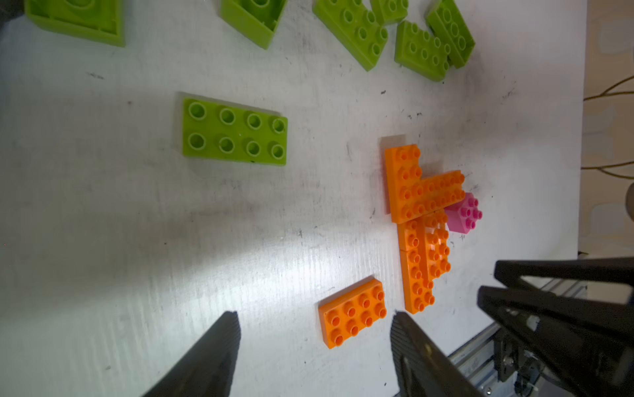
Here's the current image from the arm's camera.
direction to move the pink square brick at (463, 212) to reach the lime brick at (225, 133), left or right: left
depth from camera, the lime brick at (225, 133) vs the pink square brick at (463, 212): closer
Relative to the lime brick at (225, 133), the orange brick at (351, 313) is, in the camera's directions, 8.5 cm to the right, 12.8 cm down and 5.0 cm forward.
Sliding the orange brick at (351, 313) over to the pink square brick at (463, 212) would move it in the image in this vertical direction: up.
